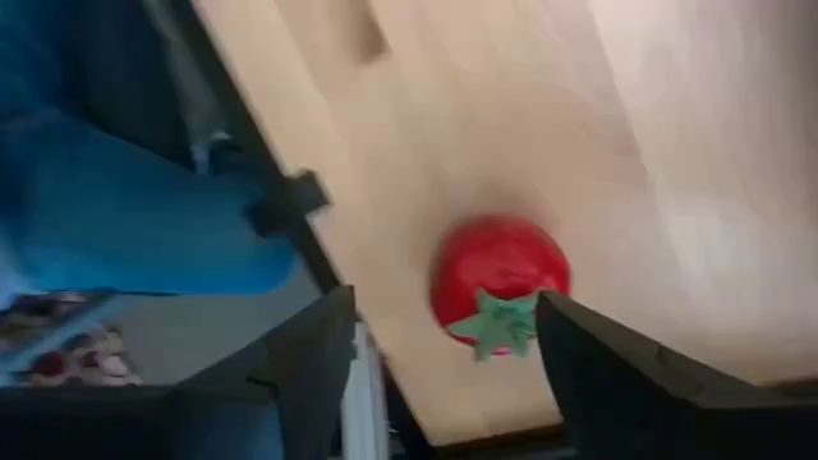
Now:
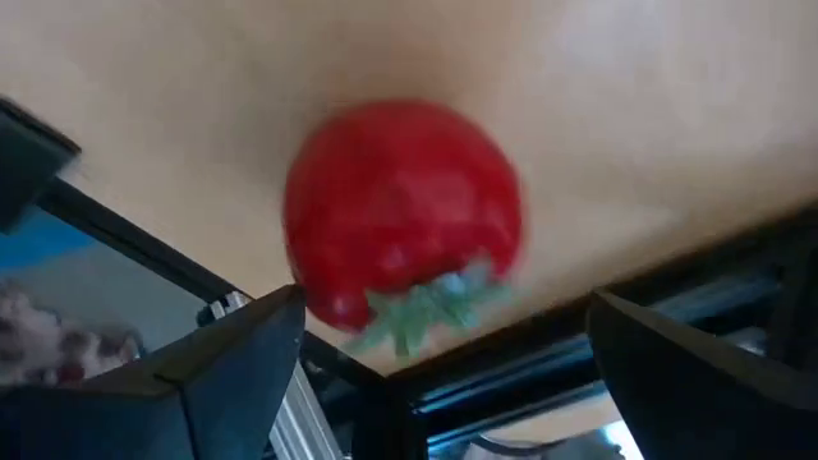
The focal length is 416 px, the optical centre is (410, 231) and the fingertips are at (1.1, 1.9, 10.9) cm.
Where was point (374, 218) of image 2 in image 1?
[489, 258]
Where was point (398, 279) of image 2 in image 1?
[493, 292]
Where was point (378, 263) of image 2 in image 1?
[486, 282]
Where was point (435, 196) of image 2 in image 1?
[523, 257]
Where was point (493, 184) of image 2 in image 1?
[555, 267]
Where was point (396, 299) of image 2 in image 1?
[491, 299]
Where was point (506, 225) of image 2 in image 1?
[556, 286]
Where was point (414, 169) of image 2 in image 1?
[516, 244]
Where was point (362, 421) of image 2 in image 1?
out of view
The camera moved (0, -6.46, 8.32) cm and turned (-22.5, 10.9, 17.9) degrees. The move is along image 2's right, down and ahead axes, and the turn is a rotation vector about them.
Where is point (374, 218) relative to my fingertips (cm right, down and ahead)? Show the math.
In image 1: (489, 258)
Lens distortion: small
With the camera's turn undone = (489, 258) rotated by (22.5, -10.9, -17.9) degrees = (390, 78)
Disparity in y = 78 - 218 = -140 px
Pixels from centre = 78 - 231 = -153 px
Depth = (focal length * move down - pixels from centre * move ahead) / disparity = (416 * (-6.46) - (-153) * 8.32) / (-140) = (-2687.36 - (-1272.96)) / (-140) = -1414.4 / (-140) = 10.1 cm
Right of the camera = (x - centre x) * depth / focal length = (374 - 410) * 10.1 / 416 = -0.9 cm
Down from the camera = (y - centre y) * depth / focal length = (218 - 231) * 10.1 / 416 = -0.3 cm
From the fingertips = (right, down, depth) - fingertips = (-0.9, -0.3, 10.1) - (1.1, 1.9, 10.9) = (-2.0, -2.2, -0.8) cm
Is that point where the fingertips would close? no
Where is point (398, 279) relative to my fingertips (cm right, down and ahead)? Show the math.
In image 1: (493, 292)
Lens distortion: small
With the camera's turn undone = (493, 292) rotated by (22.5, -10.9, -17.9) degrees = (403, 112)
Disparity in y = 112 - 279 = -167 px
Pixels from centre = 112 - 231 = -119 px
Depth = (focal length * move down - pixels from centre * move ahead) / disparity = (416 * (-6.46) - (-119) * 8.32) / (-167) = (-2687.36 - (-990.08)) / (-167) = -1697.28 / (-167) = 10.2 cm
Right of the camera = (x - centre x) * depth / focal length = (398 - 410) * 10.2 / 416 = -0.3 cm
Down from the camera = (y - centre y) * depth / focal length = (279 - 231) * 10.2 / 416 = 1.2 cm
From the fingertips = (right, down, depth) - fingertips = (-0.3, 1.2, 10.2) - (1.1, 1.9, 10.9) = (-1.4, -0.7, -0.7) cm
Is that point where the fingertips would close? yes
